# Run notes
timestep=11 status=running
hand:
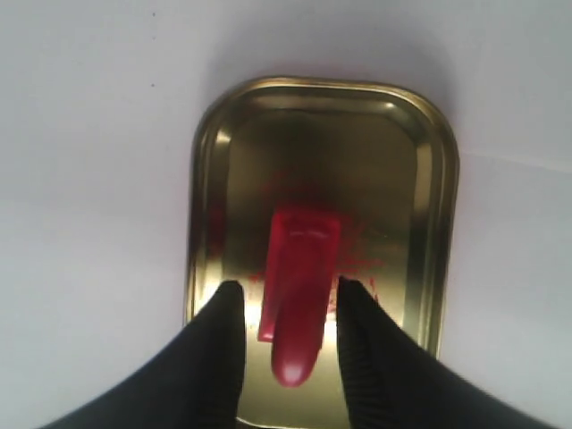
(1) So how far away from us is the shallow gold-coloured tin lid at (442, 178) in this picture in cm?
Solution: 15.2
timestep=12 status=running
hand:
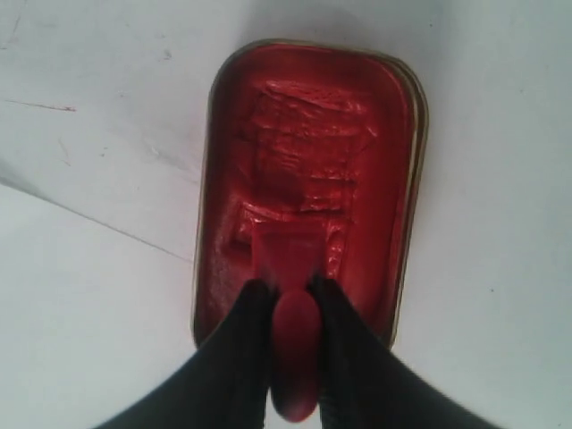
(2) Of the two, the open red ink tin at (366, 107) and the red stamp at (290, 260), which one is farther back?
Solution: open red ink tin
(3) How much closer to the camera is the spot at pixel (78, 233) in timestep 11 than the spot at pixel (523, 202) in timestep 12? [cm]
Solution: 3.3
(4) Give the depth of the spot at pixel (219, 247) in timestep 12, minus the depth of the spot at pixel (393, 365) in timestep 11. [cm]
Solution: 10.1
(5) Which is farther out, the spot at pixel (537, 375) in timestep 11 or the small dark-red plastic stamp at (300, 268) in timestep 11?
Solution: spot at pixel (537, 375) in timestep 11
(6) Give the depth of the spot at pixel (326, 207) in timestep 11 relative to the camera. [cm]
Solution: 15.8
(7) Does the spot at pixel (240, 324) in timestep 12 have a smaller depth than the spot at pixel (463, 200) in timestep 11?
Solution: yes
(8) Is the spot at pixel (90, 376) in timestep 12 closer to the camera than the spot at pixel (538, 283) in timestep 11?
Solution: no
